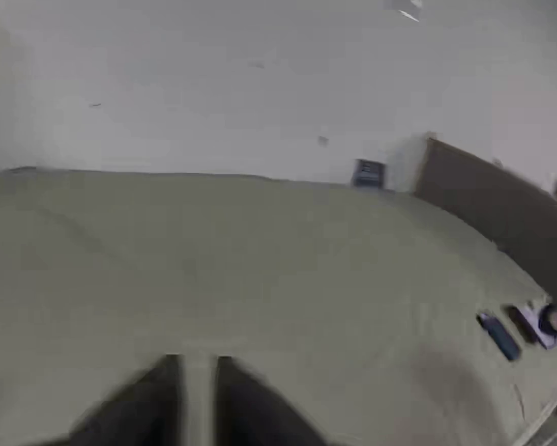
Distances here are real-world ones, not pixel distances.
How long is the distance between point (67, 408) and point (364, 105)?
149.3 centimetres

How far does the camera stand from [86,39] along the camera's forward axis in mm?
779

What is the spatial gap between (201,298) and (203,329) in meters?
0.07

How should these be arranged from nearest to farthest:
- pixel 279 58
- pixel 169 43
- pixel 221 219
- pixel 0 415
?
pixel 0 415
pixel 221 219
pixel 169 43
pixel 279 58

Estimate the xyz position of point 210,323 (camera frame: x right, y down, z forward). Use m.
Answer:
(-0.097, 0.151, 0.409)

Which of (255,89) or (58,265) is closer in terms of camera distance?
(58,265)

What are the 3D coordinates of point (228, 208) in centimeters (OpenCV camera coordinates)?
(-14.4, -4.2, 82.8)

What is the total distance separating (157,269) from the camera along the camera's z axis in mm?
490

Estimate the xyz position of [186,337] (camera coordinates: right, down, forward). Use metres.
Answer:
(-0.124, 0.163, 0.371)

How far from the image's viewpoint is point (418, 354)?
444 mm

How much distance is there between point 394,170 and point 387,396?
1373 mm

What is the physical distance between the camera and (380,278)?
0.64 m

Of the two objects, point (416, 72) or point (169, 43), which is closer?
point (169, 43)

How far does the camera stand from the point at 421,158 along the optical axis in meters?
1.35

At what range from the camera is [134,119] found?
0.99 m

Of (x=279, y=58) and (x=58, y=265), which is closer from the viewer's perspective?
(x=58, y=265)

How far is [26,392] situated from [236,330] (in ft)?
1.01

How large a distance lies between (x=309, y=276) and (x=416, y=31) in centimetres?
144.8

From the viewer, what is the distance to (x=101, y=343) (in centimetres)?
31.4

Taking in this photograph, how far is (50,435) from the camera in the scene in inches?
7.07

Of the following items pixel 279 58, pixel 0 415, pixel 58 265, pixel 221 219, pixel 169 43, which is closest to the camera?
pixel 0 415

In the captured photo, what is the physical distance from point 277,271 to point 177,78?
85.7 cm

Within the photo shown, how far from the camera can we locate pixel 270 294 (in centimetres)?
50.6
